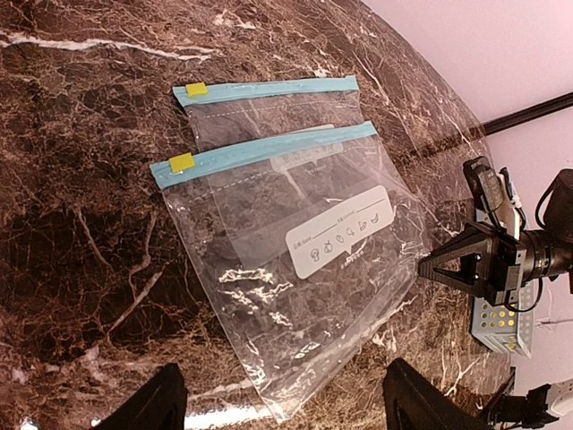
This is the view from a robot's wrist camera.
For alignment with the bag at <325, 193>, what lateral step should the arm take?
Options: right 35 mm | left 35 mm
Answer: right 35 mm
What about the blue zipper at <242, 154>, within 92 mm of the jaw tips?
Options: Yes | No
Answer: No
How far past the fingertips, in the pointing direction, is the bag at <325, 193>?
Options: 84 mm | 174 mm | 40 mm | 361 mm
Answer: 174 mm
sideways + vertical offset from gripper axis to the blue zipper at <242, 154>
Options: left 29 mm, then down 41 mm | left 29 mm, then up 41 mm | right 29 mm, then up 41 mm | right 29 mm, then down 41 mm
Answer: left 29 mm, then up 41 mm
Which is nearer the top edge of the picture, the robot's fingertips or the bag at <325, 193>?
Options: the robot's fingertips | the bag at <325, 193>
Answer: the bag at <325, 193>
